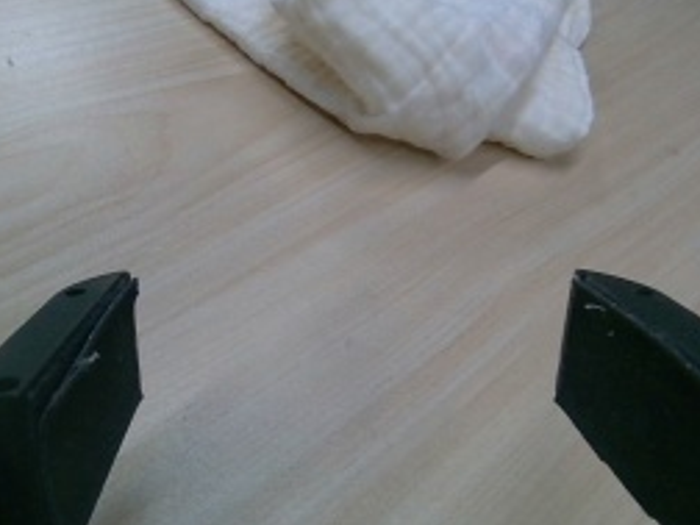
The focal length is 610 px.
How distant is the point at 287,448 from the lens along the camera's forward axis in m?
0.14

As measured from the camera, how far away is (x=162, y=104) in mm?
191

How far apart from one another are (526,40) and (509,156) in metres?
0.04

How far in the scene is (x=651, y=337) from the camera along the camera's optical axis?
81 millimetres

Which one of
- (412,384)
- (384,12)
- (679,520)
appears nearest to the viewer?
(679,520)

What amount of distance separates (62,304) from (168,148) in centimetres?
10.9

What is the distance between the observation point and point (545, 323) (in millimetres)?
180

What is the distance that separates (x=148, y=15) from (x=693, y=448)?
0.708ft

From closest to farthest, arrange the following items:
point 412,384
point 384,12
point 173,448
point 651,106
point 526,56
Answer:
1. point 173,448
2. point 412,384
3. point 384,12
4. point 526,56
5. point 651,106

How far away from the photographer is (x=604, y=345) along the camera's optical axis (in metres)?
0.09

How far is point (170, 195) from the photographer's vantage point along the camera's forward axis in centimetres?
16.9

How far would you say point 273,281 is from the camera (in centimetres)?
16.1

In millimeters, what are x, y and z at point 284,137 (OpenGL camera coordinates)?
(-22, 41, -197)

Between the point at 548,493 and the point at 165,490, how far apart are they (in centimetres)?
9.0

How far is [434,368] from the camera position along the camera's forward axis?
6.30 inches

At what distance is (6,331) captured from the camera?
0.13 m

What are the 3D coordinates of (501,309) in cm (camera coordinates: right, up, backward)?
(4.3, -1.4, -17.9)

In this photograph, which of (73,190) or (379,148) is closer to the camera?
(73,190)

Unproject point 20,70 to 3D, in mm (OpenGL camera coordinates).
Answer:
(-105, 61, -182)

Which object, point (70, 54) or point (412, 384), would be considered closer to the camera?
point (412, 384)

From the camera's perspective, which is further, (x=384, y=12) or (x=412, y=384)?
(x=384, y=12)

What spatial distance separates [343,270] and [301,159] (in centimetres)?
4.4
